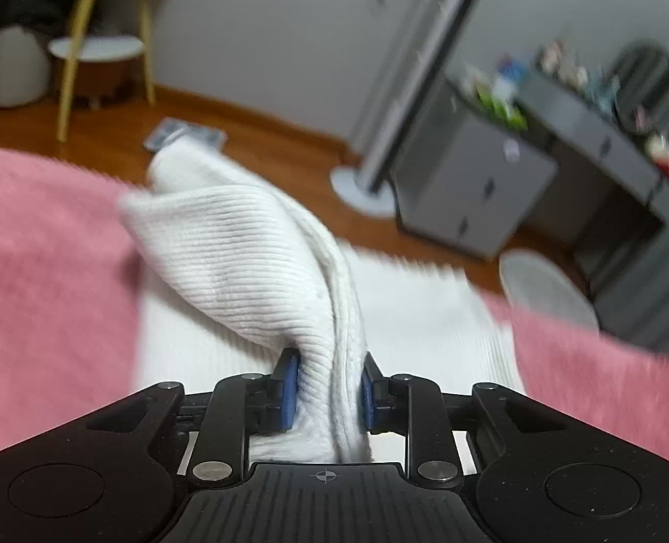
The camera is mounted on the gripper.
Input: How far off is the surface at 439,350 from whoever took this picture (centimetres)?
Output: 29.2 centimetres.
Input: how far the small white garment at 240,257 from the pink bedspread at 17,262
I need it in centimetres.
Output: 19.0 centimetres.
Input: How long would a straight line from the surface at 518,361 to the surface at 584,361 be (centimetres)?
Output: 12.7 centimetres.
